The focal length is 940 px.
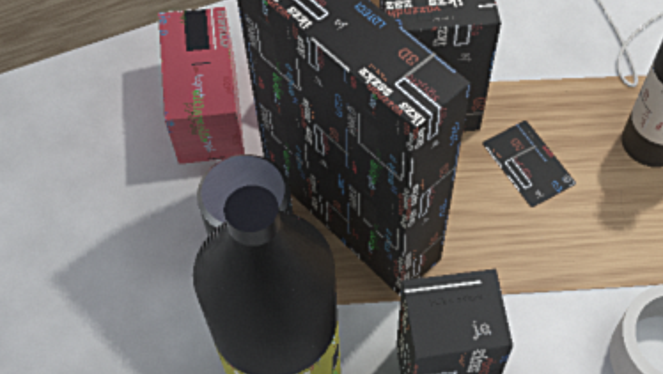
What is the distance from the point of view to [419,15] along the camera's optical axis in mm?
786

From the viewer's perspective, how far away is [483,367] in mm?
694

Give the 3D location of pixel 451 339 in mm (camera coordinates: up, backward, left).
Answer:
(-110, -664, -86)

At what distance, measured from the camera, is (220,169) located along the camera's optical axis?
0.771m

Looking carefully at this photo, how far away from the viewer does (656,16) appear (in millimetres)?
982

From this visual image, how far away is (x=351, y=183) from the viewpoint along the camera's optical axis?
74.7 cm

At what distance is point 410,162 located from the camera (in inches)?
25.10

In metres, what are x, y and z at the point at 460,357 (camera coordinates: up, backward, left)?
(-0.123, -0.667, -0.093)

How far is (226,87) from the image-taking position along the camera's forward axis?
0.861 meters

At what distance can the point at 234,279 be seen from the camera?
549mm

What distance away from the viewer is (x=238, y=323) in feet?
1.852

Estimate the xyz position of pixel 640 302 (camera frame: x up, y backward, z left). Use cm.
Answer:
(-9.7, -76.8, -26.1)
